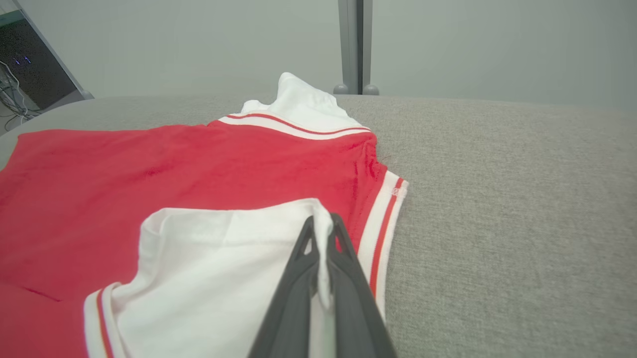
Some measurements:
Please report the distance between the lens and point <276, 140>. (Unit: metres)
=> Close to 0.212 m.
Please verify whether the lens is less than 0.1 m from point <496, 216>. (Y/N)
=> N
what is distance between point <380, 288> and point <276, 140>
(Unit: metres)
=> 0.146 m or so.
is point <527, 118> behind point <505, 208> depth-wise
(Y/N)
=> Y
